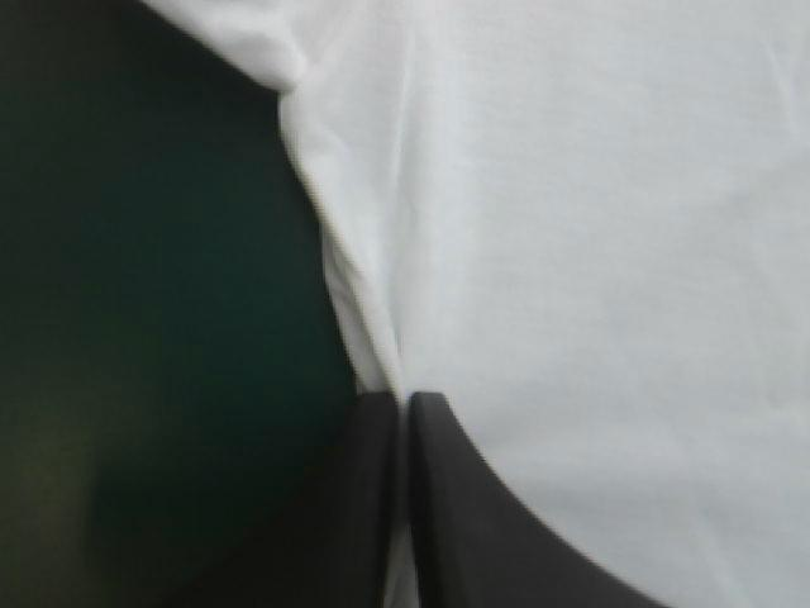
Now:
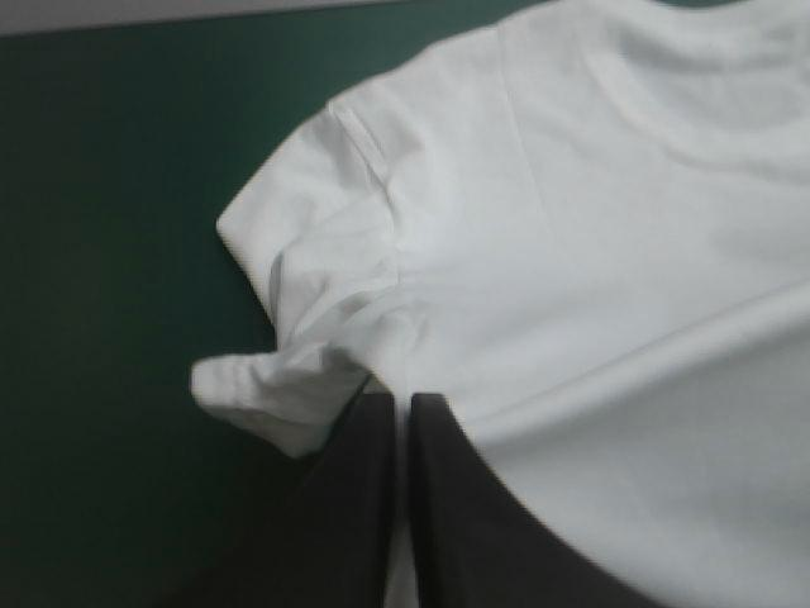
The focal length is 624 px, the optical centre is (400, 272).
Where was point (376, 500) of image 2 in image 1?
on the gripper
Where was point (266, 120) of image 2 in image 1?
out of view
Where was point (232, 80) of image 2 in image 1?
out of view
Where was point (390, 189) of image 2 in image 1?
out of view
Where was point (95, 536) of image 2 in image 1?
out of view
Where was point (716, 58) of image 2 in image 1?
out of view
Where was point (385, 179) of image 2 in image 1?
out of view
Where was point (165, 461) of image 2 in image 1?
out of view
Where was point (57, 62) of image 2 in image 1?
out of view
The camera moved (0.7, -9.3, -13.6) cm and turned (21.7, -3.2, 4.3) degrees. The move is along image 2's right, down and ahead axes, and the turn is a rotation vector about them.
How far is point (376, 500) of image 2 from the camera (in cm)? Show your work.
Same point in image 1: it moves with the camera, so can't triangulate
Depth by eye ≈ 8.1 cm
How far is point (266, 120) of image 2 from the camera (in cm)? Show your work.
Same point in image 1: out of view, so can't triangulate
Depth by eye ≈ 36.8 cm
